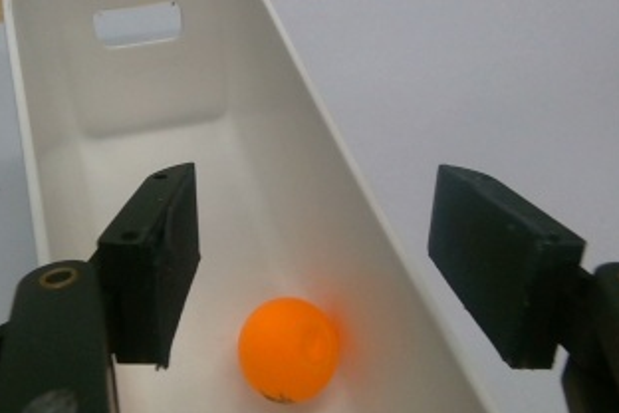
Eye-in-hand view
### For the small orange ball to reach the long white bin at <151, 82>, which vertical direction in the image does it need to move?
Up

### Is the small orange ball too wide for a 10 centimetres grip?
No

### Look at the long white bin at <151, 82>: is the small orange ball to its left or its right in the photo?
Right

